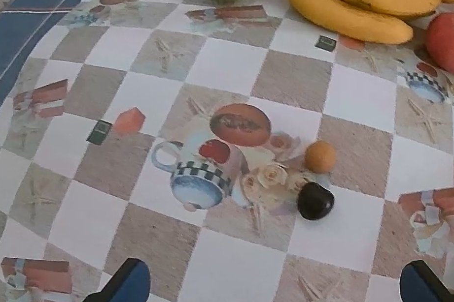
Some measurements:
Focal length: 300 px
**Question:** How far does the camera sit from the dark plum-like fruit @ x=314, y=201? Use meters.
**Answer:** 0.216m

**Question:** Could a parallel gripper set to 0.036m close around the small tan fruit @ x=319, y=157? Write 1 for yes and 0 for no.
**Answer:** 1

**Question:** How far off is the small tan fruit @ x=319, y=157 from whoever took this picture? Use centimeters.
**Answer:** 22.9cm

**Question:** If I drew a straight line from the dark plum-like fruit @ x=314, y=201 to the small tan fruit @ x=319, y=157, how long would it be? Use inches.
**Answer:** 1.4in

